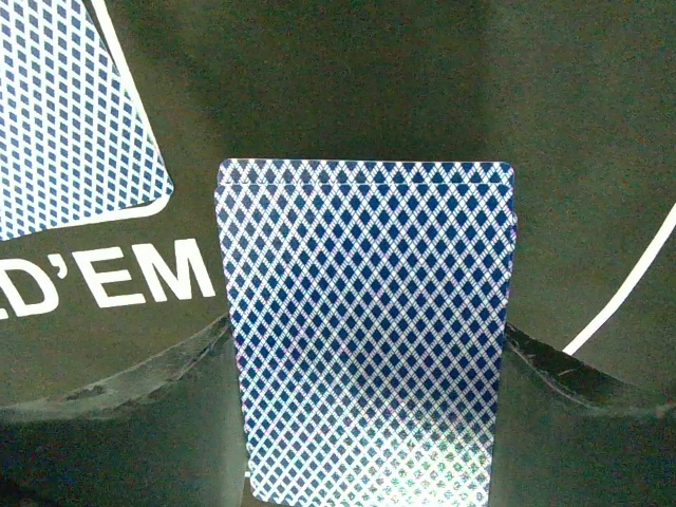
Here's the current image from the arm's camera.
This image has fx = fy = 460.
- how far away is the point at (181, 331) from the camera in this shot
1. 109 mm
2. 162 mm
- 2. 162 mm
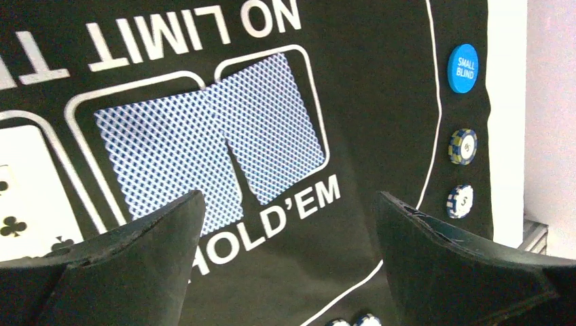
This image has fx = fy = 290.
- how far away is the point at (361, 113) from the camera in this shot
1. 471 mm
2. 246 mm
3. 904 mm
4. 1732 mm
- 2. 246 mm
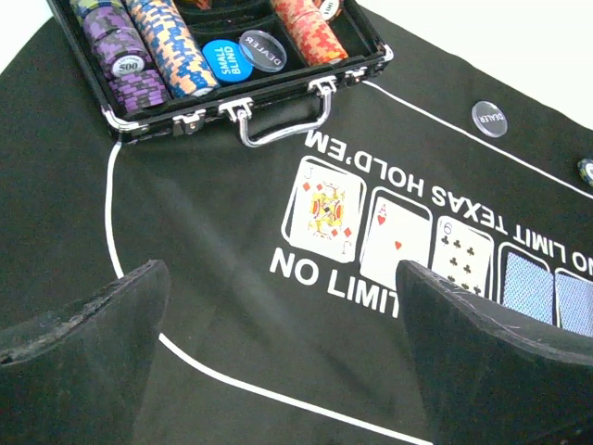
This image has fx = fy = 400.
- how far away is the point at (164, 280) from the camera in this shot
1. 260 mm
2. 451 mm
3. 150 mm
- 3. 150 mm
